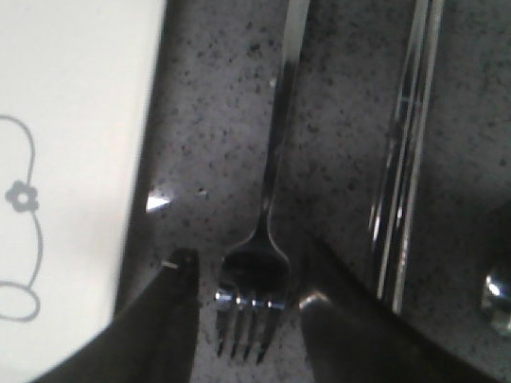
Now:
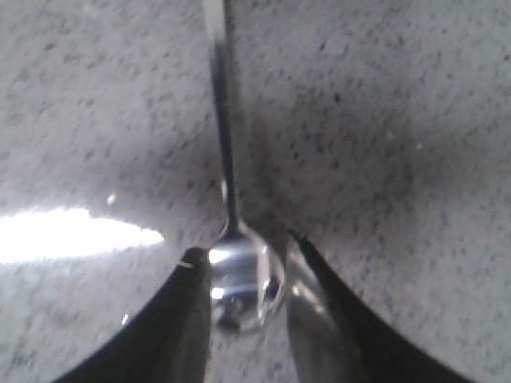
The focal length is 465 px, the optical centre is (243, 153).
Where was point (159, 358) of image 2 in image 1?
on the gripper
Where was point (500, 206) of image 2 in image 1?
out of view
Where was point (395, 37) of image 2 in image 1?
out of view
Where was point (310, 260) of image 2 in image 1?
on the gripper
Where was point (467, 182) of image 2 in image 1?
out of view
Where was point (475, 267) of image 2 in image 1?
out of view
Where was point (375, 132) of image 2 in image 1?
out of view
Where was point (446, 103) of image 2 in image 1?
out of view
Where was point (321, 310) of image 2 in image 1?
on the gripper
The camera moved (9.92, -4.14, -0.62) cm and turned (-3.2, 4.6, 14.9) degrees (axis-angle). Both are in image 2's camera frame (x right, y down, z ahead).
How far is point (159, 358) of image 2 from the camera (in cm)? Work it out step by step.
Same point in image 1: it moves with the camera, so can't triangulate
Estimated depth ~ 6.9 cm
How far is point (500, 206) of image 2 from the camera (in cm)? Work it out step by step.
Same point in image 1: out of view, so can't triangulate
Estimated depth ~ 19.7 cm
